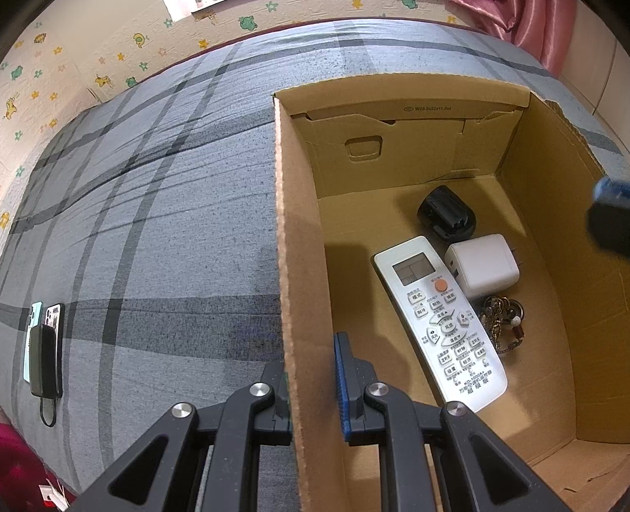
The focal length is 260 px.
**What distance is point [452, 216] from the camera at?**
6.8 in

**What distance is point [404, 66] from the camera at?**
14.1 in

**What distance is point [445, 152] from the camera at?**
7.7 in

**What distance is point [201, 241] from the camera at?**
9.5 in

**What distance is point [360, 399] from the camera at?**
2.9 in

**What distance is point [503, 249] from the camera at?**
6.1 in

